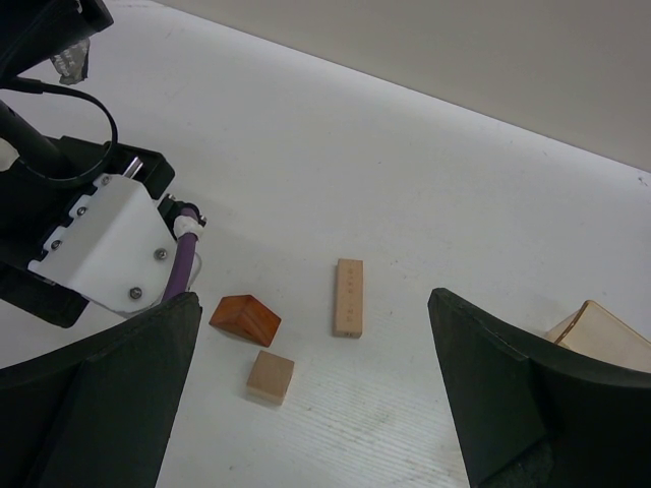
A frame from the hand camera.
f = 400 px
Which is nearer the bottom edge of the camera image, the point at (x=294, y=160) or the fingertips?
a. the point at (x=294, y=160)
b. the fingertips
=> b
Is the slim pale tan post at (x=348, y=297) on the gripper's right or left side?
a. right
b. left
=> a
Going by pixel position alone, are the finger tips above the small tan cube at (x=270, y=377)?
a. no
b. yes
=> b
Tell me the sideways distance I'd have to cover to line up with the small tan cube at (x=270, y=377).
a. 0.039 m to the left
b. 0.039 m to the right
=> a
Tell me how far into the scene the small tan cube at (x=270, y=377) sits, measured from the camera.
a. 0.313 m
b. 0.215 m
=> a
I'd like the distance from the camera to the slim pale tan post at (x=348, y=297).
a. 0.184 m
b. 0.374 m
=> b
